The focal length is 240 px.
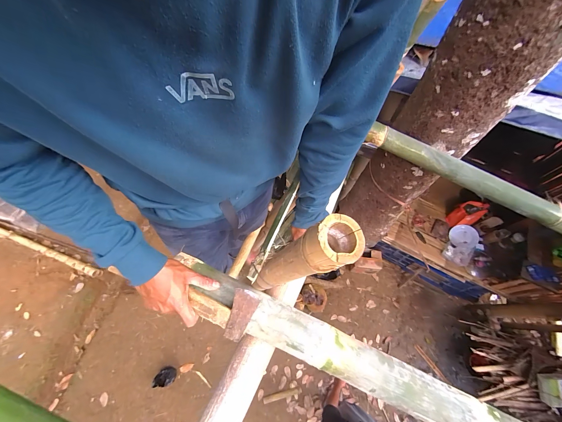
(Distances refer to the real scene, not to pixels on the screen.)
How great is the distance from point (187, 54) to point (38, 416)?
1.802ft

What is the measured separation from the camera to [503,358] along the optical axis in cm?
193.7

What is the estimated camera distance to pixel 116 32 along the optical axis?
0.156m

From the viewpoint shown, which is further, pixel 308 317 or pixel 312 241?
pixel 308 317

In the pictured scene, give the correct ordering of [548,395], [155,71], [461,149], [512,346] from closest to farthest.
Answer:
1. [155,71]
2. [461,149]
3. [548,395]
4. [512,346]

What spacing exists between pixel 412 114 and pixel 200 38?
1.875 ft

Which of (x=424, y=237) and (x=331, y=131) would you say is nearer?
(x=331, y=131)

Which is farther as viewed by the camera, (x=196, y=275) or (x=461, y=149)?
(x=461, y=149)

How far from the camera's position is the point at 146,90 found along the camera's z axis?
7.80 inches

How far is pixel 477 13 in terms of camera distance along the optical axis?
41.1 cm

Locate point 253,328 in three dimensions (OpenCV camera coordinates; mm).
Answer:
(-49, 212, 443)

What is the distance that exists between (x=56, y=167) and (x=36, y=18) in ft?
0.719

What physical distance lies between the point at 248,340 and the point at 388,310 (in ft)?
7.850

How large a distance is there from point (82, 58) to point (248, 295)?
357mm

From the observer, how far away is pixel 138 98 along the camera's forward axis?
0.655 feet

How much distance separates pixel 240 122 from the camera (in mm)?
256

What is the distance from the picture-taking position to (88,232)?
0.339 meters

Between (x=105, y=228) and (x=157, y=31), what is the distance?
0.956 feet

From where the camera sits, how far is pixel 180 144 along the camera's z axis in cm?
26.6

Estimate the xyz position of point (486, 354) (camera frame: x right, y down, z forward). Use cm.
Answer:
(168.9, 118.1, 201.5)

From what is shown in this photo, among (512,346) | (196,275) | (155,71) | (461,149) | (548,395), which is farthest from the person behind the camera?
(512,346)

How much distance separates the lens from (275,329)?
0.442 m

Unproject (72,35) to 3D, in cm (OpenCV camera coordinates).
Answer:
(-13.1, -11.0, 15.4)
